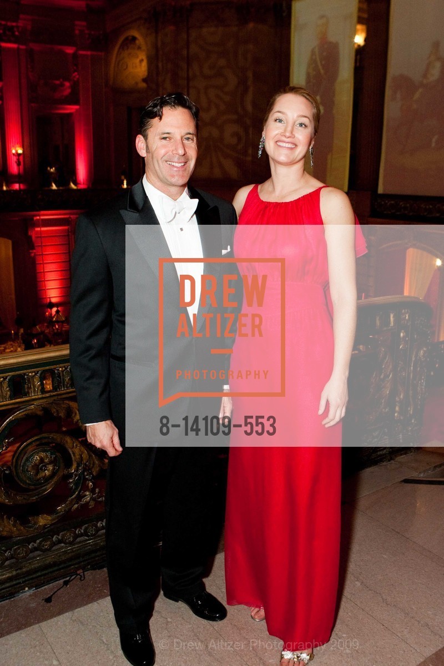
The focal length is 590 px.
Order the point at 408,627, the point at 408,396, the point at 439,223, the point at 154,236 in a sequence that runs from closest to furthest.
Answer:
the point at 154,236
the point at 408,627
the point at 408,396
the point at 439,223

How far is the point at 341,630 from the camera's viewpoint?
2.62 m

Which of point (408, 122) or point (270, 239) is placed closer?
point (270, 239)

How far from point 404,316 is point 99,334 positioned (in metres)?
2.66

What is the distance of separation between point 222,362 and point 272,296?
0.41 metres

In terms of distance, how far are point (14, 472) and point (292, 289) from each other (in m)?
1.57

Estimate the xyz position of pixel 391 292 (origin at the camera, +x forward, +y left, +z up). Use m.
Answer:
(12.14, -3.48, 0.83)

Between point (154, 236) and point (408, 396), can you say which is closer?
point (154, 236)

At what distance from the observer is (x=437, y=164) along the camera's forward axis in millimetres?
9875

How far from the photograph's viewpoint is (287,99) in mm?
2211

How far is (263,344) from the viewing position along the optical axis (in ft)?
7.84

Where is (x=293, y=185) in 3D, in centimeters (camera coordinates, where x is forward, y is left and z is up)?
(234, -28, 59)

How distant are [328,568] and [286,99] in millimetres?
1861

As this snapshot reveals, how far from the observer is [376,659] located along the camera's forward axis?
245 centimetres

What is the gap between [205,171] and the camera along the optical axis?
13133 millimetres

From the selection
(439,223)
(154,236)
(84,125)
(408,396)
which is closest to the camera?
(154,236)

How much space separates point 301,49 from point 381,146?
2.86 m

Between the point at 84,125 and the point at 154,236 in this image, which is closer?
the point at 154,236

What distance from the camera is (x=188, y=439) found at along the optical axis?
98.1 inches

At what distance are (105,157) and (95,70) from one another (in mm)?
2754

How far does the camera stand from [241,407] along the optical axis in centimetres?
254

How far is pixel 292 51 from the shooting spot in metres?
12.0

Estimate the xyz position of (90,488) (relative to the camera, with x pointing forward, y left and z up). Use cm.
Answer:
(304, 68, -80)
